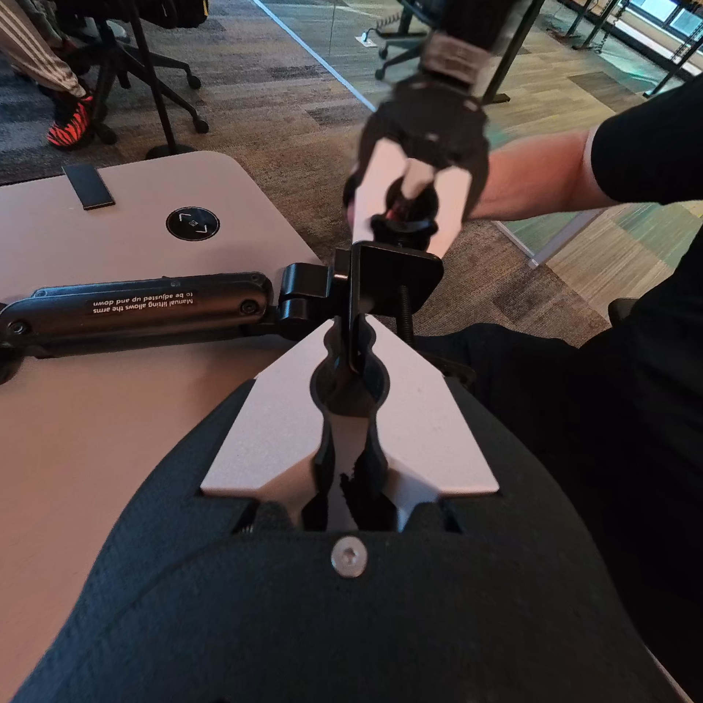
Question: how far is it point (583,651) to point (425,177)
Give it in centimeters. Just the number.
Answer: 25.4

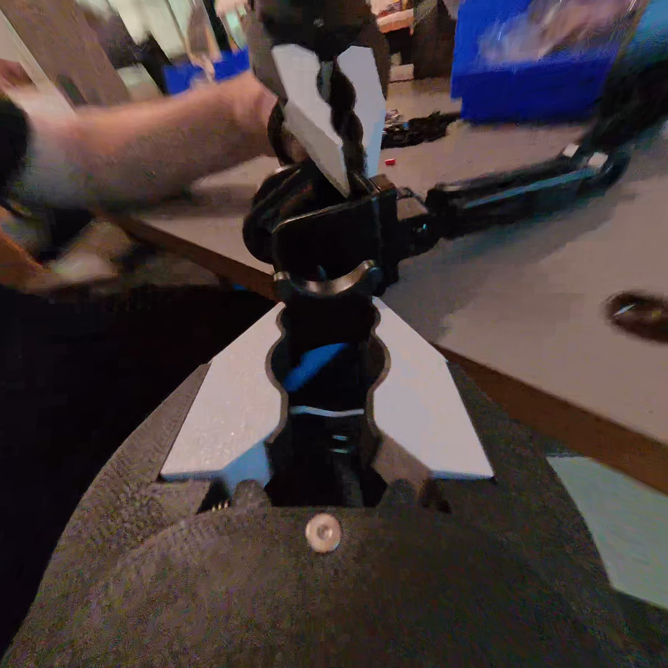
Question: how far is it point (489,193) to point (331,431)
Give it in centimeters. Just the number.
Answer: 15.8

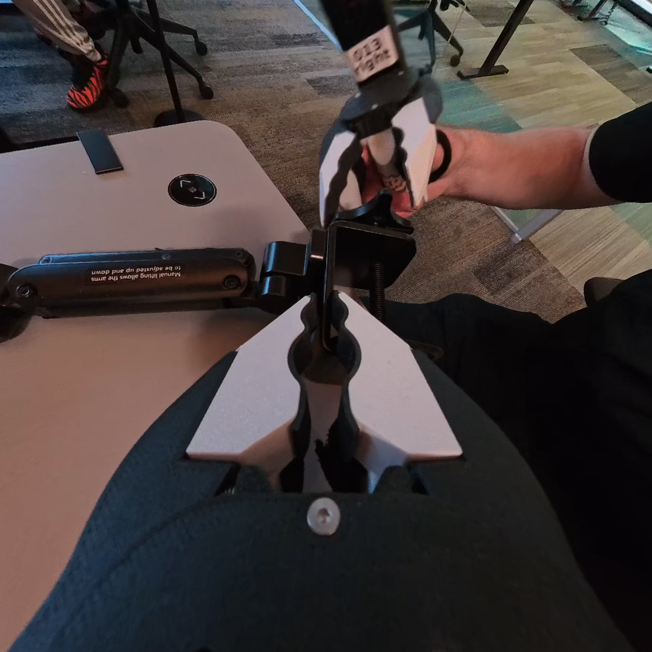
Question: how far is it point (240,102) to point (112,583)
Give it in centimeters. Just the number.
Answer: 187.6

